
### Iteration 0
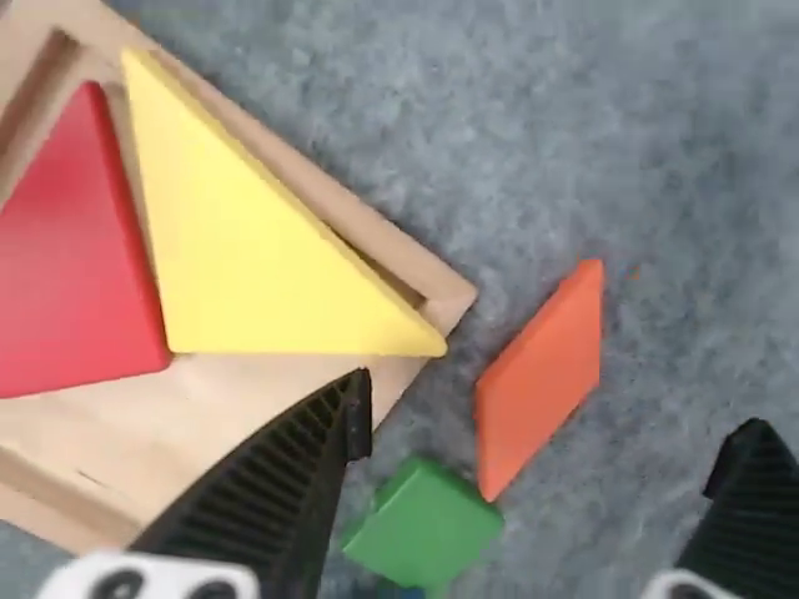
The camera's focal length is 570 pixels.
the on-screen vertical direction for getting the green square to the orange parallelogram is up
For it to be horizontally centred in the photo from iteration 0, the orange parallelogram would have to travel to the left.

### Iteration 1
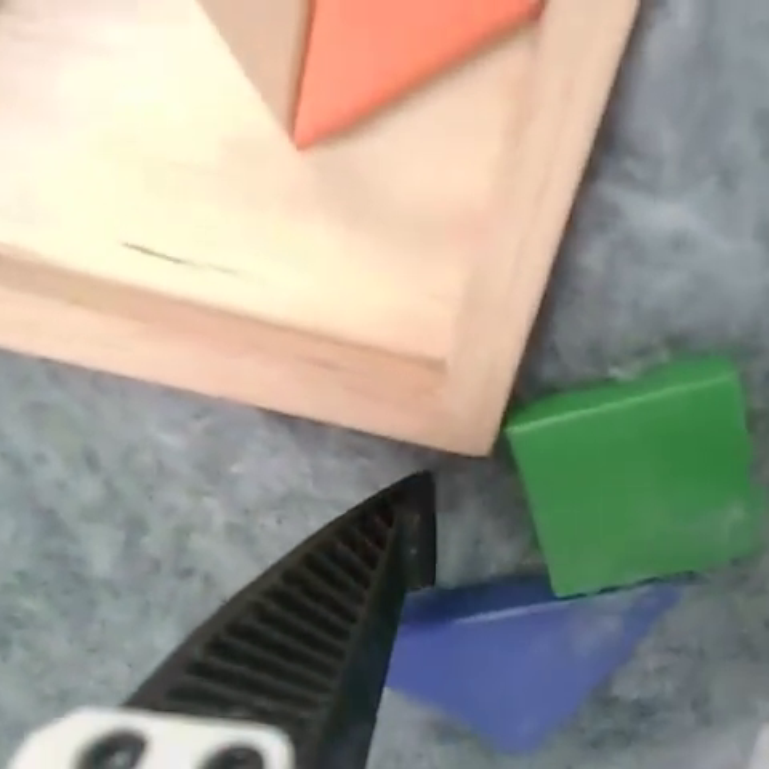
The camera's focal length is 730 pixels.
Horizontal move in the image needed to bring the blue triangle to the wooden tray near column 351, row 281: left.
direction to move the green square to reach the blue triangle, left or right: left
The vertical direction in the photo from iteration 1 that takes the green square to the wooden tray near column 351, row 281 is up.
